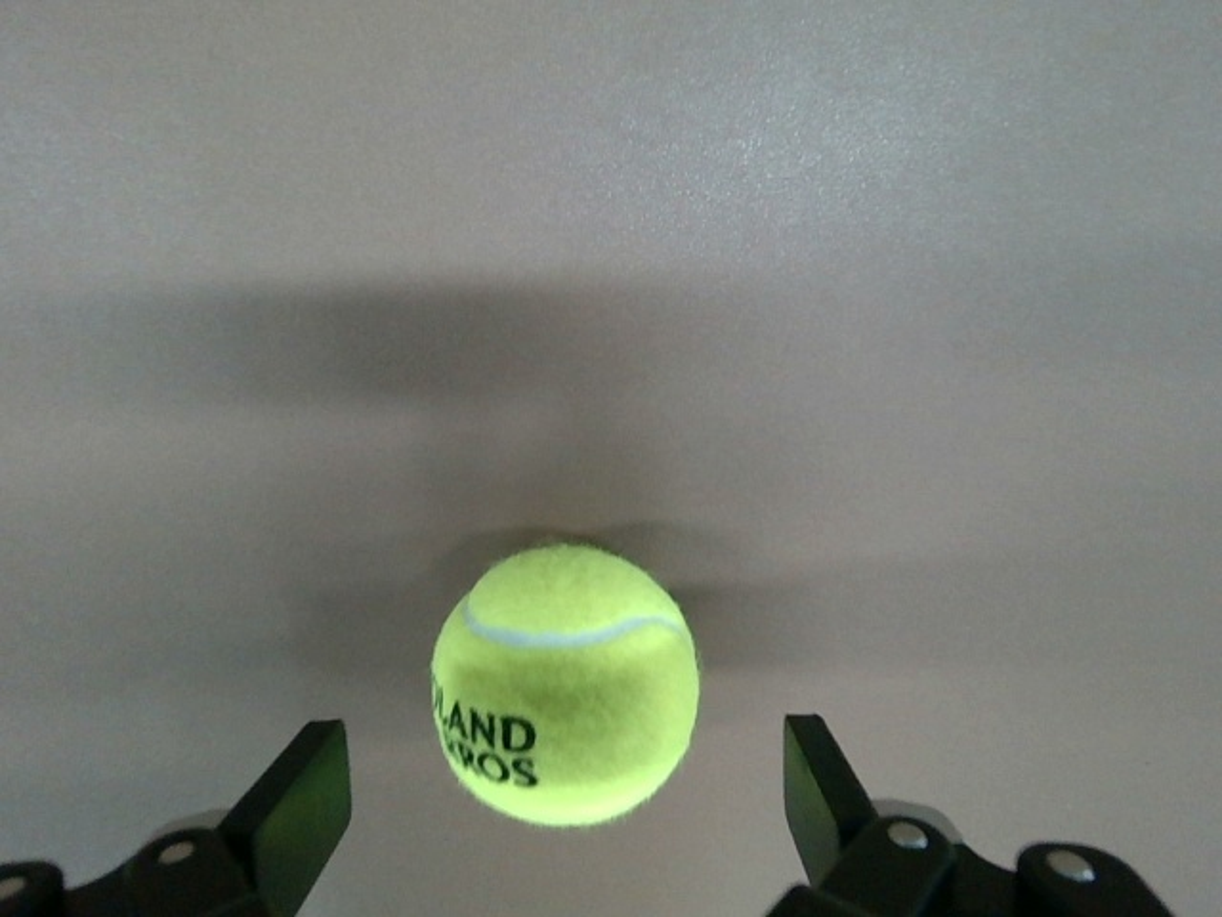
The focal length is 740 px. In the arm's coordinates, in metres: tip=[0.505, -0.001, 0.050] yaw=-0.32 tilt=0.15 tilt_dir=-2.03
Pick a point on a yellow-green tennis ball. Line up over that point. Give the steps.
Yellow-green tennis ball: pixel (566, 677)
Going straight down, the gripper lands at: (566, 730)
Offset right in the picture: about 0.000 m
Offset up in the picture: about 0.010 m
Picture right, in the arm's axes = (cos(yaw), sin(yaw)) = (cos(-0.32), sin(-0.32)) = (0.949, -0.315)
Picture up, in the arm's axes = (-sin(yaw), cos(yaw)) = (0.315, 0.949)
Move = offset right * picture right + offset up * picture up = 0.000 * (0.949, -0.315) + 0.010 * (0.315, 0.949) = (0.003, 0.009) m
Target = tip + move = (0.505, -0.001) + (0.003, 0.009) = (0.508, 0.008) m
Length of the move = sqrt(0.003^2 + 0.009^2) = 0.009 m
Lined up to begin with (within 0.02 m)? 0.009 < 0.02, so yes
